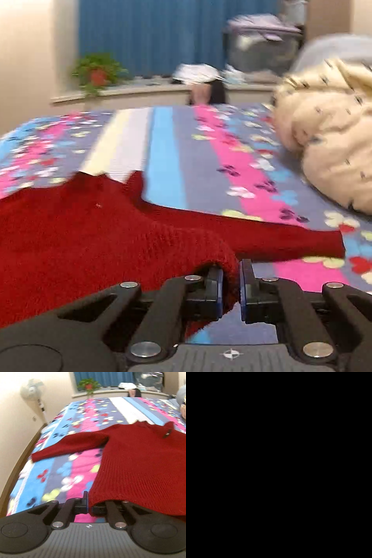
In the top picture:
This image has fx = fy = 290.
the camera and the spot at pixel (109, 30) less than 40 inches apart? No
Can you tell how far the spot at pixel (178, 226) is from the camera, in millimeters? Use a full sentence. The spot at pixel (178, 226) appears at a camera distance of 513 millimeters.
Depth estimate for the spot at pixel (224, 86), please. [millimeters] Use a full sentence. The spot at pixel (224, 86) has a depth from the camera of 1953 millimeters.
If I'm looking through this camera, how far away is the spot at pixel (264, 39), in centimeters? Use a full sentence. The spot at pixel (264, 39) appears at a camera distance of 186.7 centimeters.
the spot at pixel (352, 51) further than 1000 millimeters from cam No
